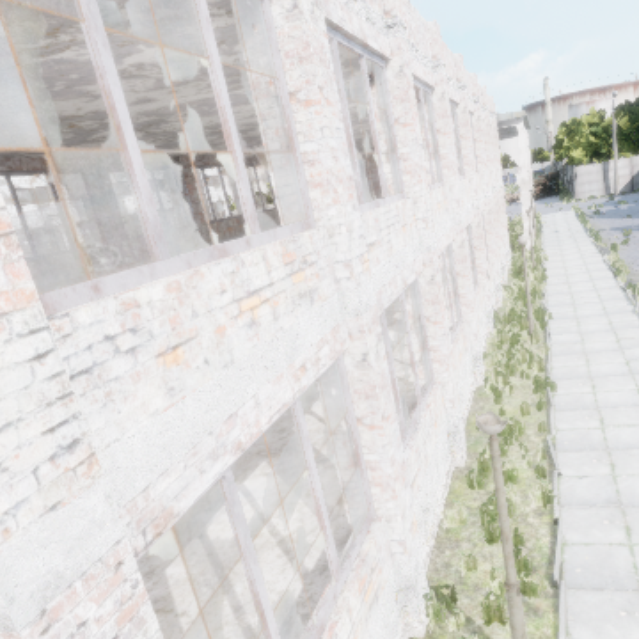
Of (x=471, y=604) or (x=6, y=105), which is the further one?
(x=6, y=105)

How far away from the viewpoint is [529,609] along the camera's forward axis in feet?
23.1

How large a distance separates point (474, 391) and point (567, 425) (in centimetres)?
331

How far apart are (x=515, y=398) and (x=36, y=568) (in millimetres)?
13136

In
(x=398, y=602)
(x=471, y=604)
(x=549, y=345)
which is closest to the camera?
(x=398, y=602)

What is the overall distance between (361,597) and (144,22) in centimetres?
684

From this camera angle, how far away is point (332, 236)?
239 inches

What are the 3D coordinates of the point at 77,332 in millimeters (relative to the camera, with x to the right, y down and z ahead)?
(-1132, 79, 2874)

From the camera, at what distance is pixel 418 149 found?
9.95 meters

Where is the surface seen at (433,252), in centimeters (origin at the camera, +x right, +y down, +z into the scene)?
(216, -119, 1037)

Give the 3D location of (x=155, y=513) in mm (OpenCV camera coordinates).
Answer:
(-881, 1080, 3171)

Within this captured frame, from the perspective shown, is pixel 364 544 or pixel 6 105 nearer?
pixel 364 544

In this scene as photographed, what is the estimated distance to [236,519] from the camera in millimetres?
4081

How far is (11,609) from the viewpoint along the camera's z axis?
214cm

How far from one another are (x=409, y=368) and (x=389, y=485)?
774cm

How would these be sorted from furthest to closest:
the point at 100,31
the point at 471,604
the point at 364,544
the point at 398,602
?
1. the point at 471,604
2. the point at 398,602
3. the point at 364,544
4. the point at 100,31

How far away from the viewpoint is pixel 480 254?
61.2 feet

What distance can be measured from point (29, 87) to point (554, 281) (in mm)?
22514

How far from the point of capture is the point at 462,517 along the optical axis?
362 inches

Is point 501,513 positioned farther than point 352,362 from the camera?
No

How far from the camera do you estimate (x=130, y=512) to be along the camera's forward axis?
3.01 metres

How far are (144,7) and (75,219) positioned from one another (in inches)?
1589

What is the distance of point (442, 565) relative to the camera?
835cm
